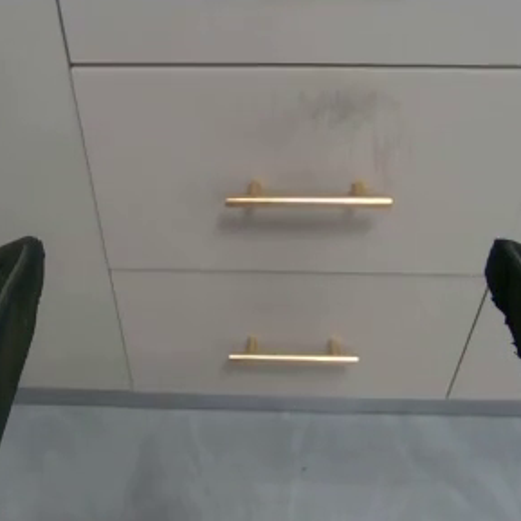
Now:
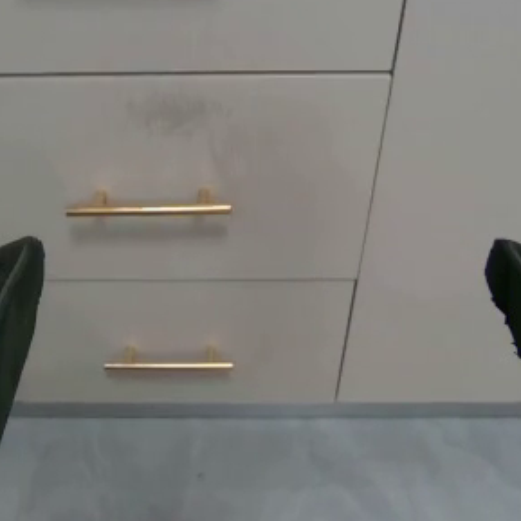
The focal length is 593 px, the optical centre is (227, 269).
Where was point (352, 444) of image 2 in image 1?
[453, 442]
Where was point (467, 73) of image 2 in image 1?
out of view
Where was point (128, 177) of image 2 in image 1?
[286, 169]
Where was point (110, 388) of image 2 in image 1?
[223, 380]
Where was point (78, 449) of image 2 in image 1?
[181, 441]
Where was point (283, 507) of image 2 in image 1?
[391, 503]
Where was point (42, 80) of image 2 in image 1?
[219, 71]
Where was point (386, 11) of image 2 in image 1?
out of view
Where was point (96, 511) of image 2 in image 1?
[205, 502]
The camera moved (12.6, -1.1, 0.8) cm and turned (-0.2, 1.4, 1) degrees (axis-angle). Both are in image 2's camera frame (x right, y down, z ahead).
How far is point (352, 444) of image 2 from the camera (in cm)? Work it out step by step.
Same point in image 1: (453, 442)
Lens distortion: small
Without the rotation = (453, 442) rotated by (0.2, -1.4, -1) degrees = (439, 434)
Shift in x = 439 - 352 = 87 px
Pixels from centre = 439 - 227 = 212 px
Depth = (focal length * move right - pixels from centre * move ahead) / shift = (593 * 12.6 - 212 * 0.8) / 87 = (7471.8 - 169.6) / 87 = 7302.2 / 87 = 83.9 cm
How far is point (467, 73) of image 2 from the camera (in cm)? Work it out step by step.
Same point in image 1: out of view, so can't triangulate
Depth by eye ~ 45.8 cm
